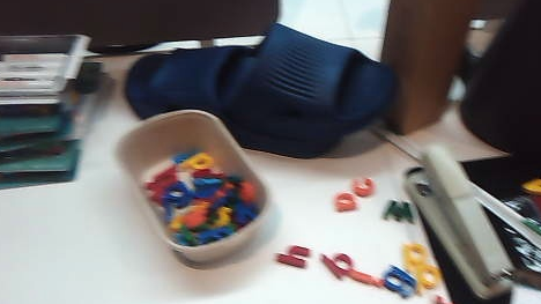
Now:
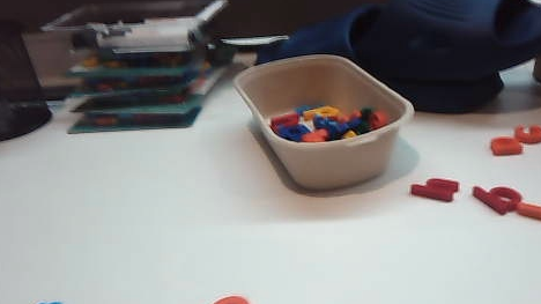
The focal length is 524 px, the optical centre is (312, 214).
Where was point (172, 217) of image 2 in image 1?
[84, 303]
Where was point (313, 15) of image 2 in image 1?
[174, 27]
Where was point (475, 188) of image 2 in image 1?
[322, 255]
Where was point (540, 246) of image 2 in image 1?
out of view
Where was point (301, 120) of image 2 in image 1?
[179, 174]
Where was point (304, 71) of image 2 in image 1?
[176, 124]
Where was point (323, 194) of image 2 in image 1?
[207, 266]
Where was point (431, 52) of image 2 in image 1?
[286, 118]
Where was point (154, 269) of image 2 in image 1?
out of view
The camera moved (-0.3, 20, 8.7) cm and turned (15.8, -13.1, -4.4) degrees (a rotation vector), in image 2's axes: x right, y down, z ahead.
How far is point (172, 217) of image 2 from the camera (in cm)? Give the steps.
Same point in image 1: (84, 303)
Lens distortion: small
Without the rotation = (84, 303) rotated by (-15.8, 13.1, 4.4) degrees = (192, 437)
Disparity in y = 437 - 217 = 220 px
Pixels from centre = 437 - 214 = 223 px
Depth = (focal length * move down - pixels from centre * move ahead) / disparity = (524 * 20 - 223 * 8.7) / 220 = (10480 - 1940.1) / 220 = 8539.9 / 220 = 38.8 cm
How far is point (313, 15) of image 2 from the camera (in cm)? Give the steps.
Same point in image 1: (174, 27)
Lens distortion: small
Without the rotation = (174, 27) rotated by (-15.8, 13.1, 4.4) degrees = (310, 178)
Disparity in y = 178 - 15 = 163 px
Pixels from centre = 178 - 214 = -36 px
Depth = (focal length * move down - pixels from centre * move ahead) / disparity = (524 * 20 - (-36) * 8.7) / 163 = (10480 - (-313.2)) / 163 = 10793.2 / 163 = 66.2 cm
